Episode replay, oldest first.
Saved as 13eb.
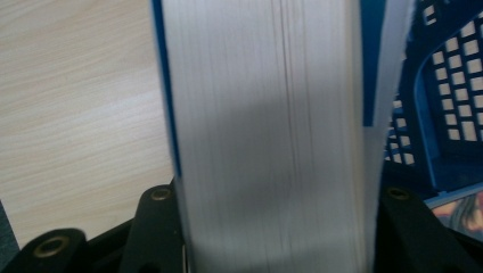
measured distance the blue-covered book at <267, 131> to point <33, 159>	325 mm
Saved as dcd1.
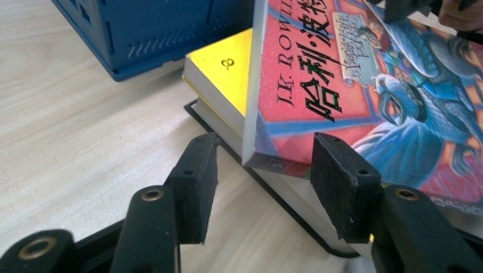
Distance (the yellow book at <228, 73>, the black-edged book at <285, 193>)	86 mm
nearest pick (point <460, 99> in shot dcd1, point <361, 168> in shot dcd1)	Point <361, 168> in shot dcd1
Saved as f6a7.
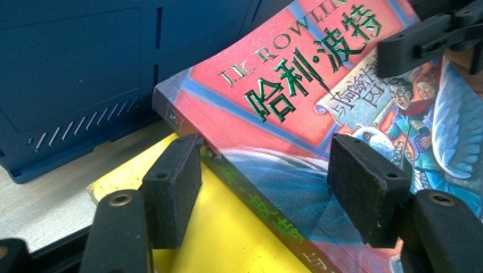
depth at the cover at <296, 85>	121 mm
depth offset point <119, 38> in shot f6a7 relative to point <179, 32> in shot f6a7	-25 mm
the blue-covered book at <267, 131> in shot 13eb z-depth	60 mm
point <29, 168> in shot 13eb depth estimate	276 mm
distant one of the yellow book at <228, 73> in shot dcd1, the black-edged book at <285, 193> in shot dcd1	The black-edged book
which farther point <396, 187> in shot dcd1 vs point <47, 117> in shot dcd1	Point <47, 117> in shot dcd1
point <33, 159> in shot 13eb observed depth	276 mm
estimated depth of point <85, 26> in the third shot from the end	272 mm
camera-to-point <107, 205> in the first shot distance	285 mm
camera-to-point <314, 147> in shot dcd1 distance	93 mm
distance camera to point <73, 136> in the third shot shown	139 mm
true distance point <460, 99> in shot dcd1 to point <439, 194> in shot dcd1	94 mm
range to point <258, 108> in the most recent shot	105 mm
